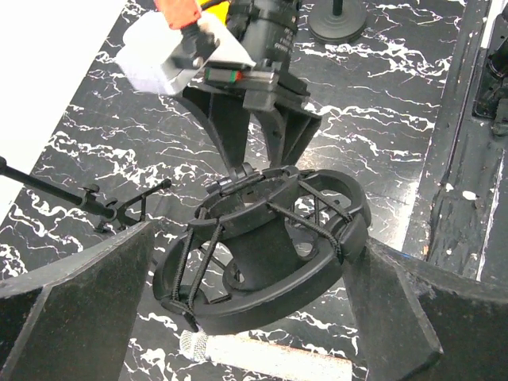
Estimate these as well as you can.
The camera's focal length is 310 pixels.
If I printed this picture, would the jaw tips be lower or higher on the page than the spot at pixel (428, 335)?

higher

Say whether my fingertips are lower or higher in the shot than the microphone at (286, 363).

higher

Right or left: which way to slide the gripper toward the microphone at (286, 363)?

right

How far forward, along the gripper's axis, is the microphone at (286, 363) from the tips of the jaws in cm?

0.6

